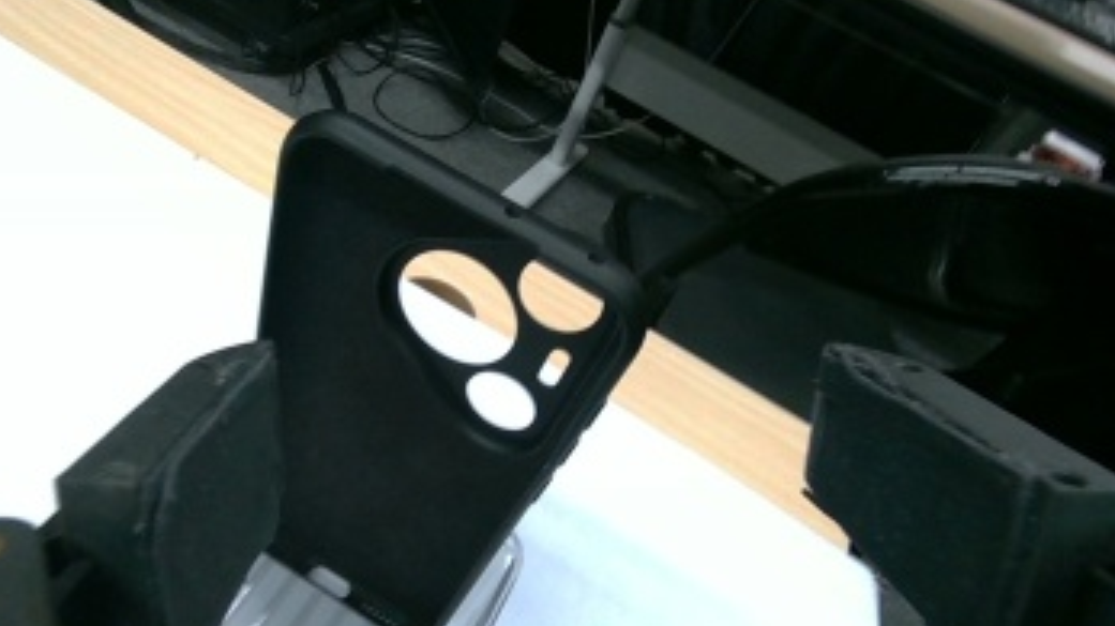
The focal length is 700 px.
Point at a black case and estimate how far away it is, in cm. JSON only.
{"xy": [416, 483], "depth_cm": 18.1}
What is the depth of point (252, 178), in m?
0.41
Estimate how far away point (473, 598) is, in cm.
25.4
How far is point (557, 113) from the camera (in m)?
1.92
